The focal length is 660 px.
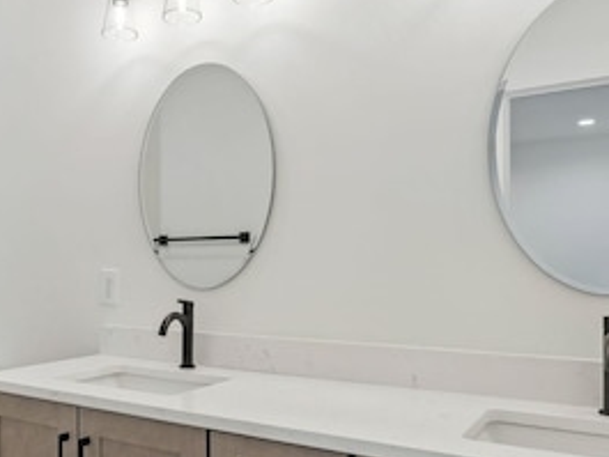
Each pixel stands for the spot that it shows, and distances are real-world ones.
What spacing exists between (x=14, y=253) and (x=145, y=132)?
0.80 m

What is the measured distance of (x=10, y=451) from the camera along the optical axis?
1.67 meters

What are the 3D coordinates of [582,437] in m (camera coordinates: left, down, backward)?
(-0.56, 0.44, -1.49)

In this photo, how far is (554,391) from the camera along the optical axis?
1.64 metres

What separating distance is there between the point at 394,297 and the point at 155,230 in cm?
85

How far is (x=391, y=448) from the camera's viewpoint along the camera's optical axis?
120 cm

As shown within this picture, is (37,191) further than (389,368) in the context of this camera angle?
Yes

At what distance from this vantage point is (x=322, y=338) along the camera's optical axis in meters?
1.91

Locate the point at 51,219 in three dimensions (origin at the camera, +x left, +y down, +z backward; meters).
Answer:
(0.99, -0.04, -2.42)

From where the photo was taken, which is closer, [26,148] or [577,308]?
[577,308]

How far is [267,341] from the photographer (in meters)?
1.96

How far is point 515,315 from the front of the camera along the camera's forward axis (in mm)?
1716

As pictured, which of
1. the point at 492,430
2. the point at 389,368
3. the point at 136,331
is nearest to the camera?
the point at 492,430

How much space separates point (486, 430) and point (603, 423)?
0.22 m

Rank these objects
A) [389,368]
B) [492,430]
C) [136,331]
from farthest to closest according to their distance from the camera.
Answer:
[136,331]
[389,368]
[492,430]

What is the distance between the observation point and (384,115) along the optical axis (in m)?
1.89

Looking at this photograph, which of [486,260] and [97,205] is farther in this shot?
[97,205]

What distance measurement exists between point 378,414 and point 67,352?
1371mm

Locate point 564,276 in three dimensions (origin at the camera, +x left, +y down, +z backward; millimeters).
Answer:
(-575, 119, -1674)

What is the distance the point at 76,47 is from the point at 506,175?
62.7 inches

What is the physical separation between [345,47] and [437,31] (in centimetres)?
25

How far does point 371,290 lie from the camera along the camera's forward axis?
187 centimetres

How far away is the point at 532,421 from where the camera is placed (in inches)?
60.4
